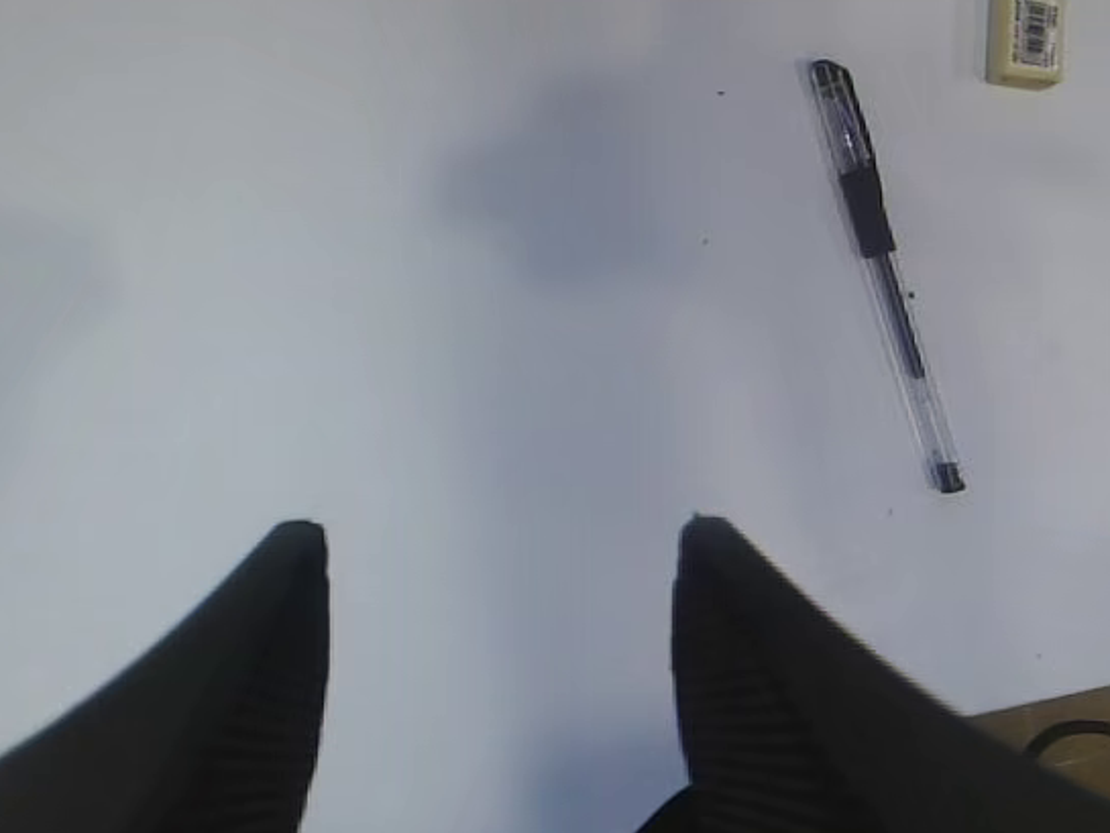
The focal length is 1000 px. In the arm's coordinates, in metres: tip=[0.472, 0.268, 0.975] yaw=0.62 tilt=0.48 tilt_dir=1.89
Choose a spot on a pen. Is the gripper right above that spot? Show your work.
Pen: pixel (880, 271)
Going straight down, the gripper lands at: (397, 479)
Gap right in the picture ≈ 0.162 m
Gap up in the picture ≈ 0.071 m
Picture right, in the arm's axes = (cos(yaw), sin(yaw)) = (cos(0.62), sin(0.62)) = (0.814, 0.581)
Picture up, in the arm's axes = (-sin(yaw), cos(yaw)) = (-0.581, 0.814)
Move = gap right · picture right + gap up · picture up = 0.162 · (0.814, 0.581) + 0.071 · (-0.581, 0.814) = (0.091, 0.152) m
Goal = tip + move = (0.472, 0.268) + (0.091, 0.152) = (0.563, 0.420) m
Length of the move = √(0.091² + 0.152²) = 0.177 m
Lined up (within 0.02 m)? 0.177 ≥ 0.02, so no
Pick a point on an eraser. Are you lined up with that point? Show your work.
Eraser: pixel (1023, 33)
Going straight down, the gripper lands at: (397, 479)
Gap right in the picture ≈ 0.210 m
Gap up in the picture ≈ 0.153 m
Picture right, in the arm's axes = (cos(yaw), sin(yaw)) = (cos(0.62), sin(0.62)) = (0.814, 0.581)
Picture up, in the arm's axes = (-sin(yaw), cos(yaw)) = (-0.581, 0.814)
Move = gap right · picture right + gap up · picture up = 0.210 · (0.814, 0.581) + 0.153 · (-0.581, 0.814) = (0.082, 0.247) m
Goal = tip + move = (0.472, 0.268) + (0.082, 0.247) = (0.554, 0.515) m
Length of the move = √(0.082² + 0.247²) = 0.260 m
Lined up (within 0.02 m)? 0.260 ≥ 0.02, so no
